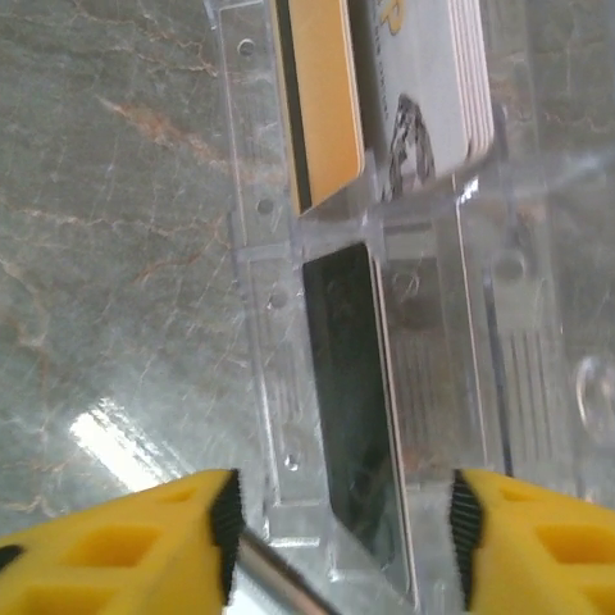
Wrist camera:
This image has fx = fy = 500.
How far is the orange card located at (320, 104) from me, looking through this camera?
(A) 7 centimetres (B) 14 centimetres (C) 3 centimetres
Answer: (B) 14 centimetres
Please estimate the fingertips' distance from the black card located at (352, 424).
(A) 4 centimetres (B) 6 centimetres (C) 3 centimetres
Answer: (A) 4 centimetres
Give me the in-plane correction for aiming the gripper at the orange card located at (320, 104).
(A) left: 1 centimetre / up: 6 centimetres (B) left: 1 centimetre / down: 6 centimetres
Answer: (A) left: 1 centimetre / up: 6 centimetres
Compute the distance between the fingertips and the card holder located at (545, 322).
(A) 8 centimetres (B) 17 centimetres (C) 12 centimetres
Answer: (C) 12 centimetres
